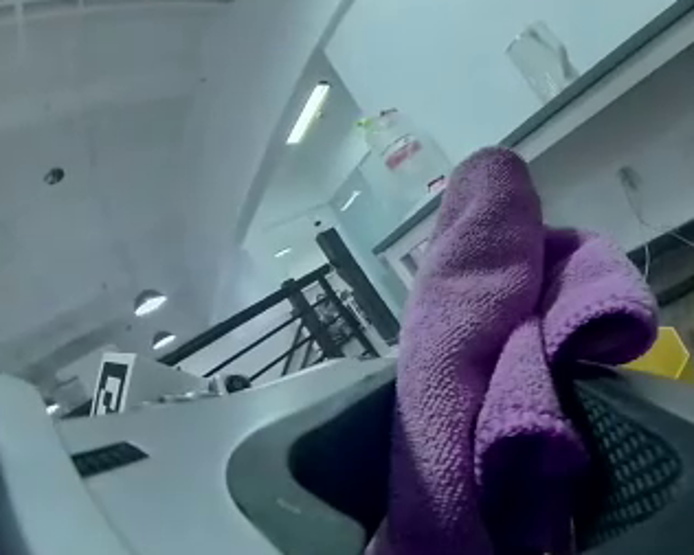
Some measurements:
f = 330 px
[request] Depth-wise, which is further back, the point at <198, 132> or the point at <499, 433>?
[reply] the point at <198, 132>
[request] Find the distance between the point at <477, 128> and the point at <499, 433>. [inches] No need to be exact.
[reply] around 63 in
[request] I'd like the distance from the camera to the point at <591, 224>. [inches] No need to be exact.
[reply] around 46 in
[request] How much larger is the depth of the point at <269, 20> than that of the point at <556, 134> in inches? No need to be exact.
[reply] around 64 in
